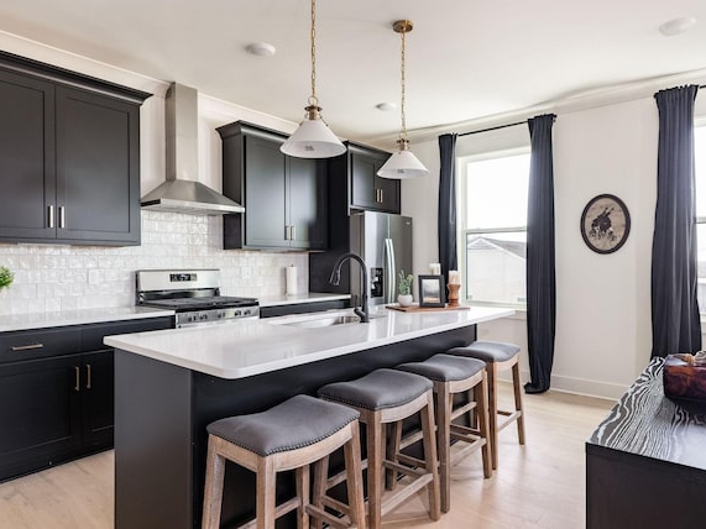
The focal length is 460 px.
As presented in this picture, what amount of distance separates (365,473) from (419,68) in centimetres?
296

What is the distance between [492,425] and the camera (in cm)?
285

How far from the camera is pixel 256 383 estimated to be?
1.94 m

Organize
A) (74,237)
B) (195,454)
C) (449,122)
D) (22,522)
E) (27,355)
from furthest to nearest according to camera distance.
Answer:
(449,122)
(74,237)
(27,355)
(22,522)
(195,454)

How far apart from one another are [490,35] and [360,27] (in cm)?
88

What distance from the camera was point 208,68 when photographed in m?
3.60

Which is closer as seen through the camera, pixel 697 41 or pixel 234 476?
pixel 234 476

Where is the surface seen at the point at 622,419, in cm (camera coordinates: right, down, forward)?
(94, 54, 164)

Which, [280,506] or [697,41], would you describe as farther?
[697,41]

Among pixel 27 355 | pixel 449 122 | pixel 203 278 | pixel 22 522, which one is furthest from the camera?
pixel 449 122

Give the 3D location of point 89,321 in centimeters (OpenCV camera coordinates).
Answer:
(-168, 37, 293)

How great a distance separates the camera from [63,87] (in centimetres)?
311

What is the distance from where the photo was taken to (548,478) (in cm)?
272

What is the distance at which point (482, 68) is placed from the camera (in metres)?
3.70

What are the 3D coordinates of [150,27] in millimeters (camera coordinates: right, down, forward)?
(-1311, -1529, 2967)

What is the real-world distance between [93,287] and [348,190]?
2655 mm

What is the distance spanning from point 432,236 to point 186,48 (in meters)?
3.33

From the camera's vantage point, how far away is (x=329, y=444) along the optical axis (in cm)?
168

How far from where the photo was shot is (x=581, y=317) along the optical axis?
14.7 feet

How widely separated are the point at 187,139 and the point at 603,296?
4.00m

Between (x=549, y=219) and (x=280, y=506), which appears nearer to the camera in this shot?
(x=280, y=506)

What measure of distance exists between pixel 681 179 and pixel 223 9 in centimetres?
373

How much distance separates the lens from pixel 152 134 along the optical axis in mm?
3849
